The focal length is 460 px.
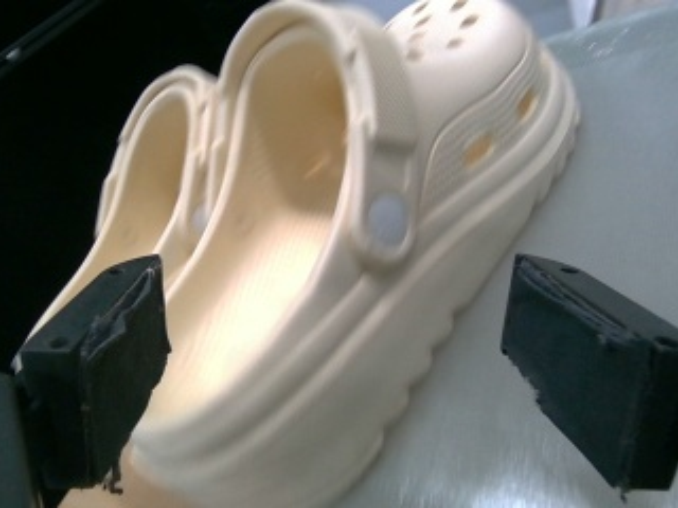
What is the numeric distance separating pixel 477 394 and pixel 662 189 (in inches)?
3.86

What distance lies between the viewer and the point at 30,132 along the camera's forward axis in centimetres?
73.3

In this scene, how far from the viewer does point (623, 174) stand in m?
0.186

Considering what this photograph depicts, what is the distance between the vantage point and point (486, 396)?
167 millimetres

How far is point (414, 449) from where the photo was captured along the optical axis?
16.8 centimetres

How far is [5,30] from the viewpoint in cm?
68.7

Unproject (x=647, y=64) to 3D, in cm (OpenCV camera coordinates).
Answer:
(13.4, -8.3, 21.3)

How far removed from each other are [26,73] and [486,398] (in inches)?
33.97

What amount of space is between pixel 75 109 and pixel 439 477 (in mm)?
851

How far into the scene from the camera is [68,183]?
2.571ft

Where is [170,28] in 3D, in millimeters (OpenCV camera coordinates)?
(-316, -424, 833)

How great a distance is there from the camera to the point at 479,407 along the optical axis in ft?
0.545

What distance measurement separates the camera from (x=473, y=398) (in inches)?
6.67

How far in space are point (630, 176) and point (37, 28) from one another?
87.1cm

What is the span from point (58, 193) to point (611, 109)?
2.761ft

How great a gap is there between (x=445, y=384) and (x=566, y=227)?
2.99 inches

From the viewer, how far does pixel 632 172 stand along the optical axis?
184mm

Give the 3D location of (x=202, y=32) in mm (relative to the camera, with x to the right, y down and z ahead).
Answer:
(-270, -438, 885)
